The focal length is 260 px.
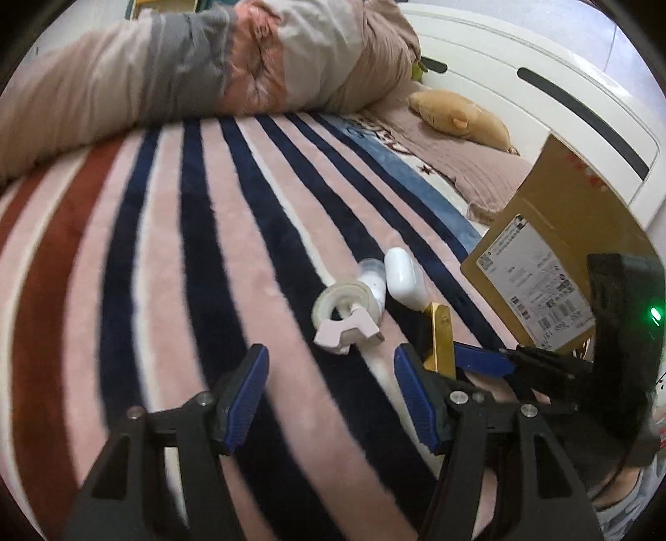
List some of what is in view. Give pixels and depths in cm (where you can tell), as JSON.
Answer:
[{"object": "white headboard", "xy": [541, 96]}, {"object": "tape dispenser", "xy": [347, 312]}, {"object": "yellow plush toy", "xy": [462, 114], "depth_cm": 37.9}, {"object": "rolled quilt", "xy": [187, 70]}]

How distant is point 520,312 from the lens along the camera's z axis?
0.202 meters

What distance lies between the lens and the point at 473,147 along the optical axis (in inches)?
15.49

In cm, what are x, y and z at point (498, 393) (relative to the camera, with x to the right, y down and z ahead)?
(13.8, 9.3, 16.4)

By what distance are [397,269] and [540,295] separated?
0.488ft

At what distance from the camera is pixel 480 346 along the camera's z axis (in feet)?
0.634

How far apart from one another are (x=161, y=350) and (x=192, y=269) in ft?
0.213

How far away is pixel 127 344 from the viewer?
0.116 m

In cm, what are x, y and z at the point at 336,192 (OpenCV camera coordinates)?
(0.5, -10.2, 28.1)

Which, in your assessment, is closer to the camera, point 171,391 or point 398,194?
point 171,391

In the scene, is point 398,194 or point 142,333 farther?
point 398,194

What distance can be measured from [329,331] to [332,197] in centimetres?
17.4

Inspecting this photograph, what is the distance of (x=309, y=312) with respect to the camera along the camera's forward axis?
0.172 meters

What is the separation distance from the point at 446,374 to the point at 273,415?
11.2 cm

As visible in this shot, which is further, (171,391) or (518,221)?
(518,221)

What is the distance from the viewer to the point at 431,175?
1.337 ft

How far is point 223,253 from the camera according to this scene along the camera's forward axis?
181 mm

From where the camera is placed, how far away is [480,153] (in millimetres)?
377
